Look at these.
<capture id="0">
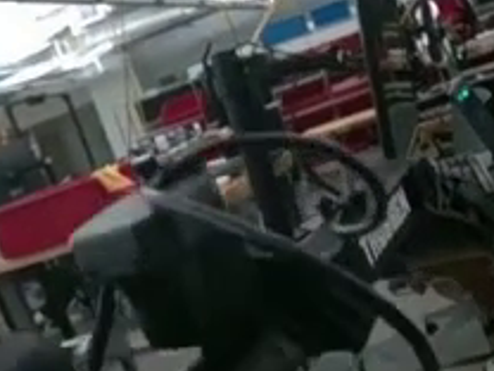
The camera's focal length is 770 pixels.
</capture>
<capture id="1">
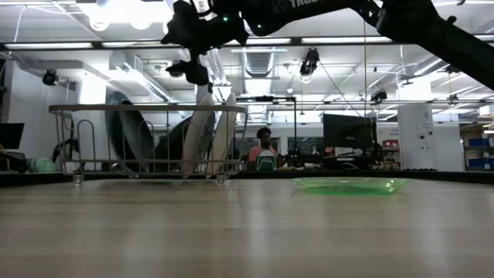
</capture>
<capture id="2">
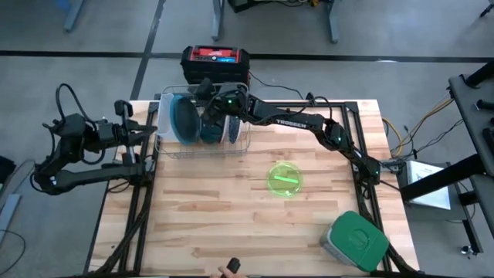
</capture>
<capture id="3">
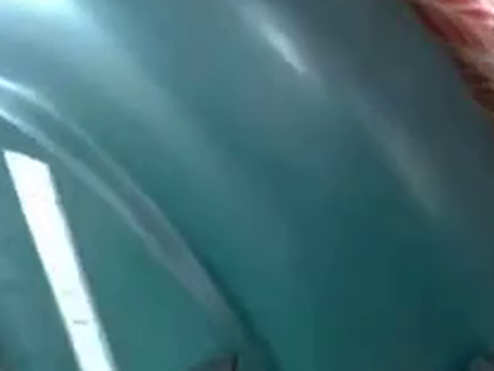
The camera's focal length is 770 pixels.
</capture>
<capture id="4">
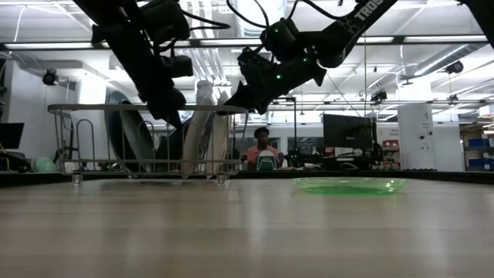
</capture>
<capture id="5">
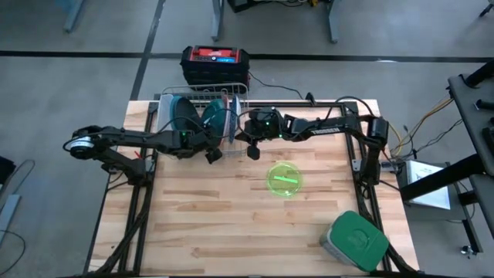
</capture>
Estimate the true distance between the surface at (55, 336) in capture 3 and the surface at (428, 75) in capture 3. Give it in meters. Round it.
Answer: 0.1
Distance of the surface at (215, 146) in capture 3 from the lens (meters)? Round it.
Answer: 0.1
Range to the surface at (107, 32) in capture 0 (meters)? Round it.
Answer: 5.2
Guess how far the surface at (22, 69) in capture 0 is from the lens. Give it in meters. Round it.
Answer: 5.2
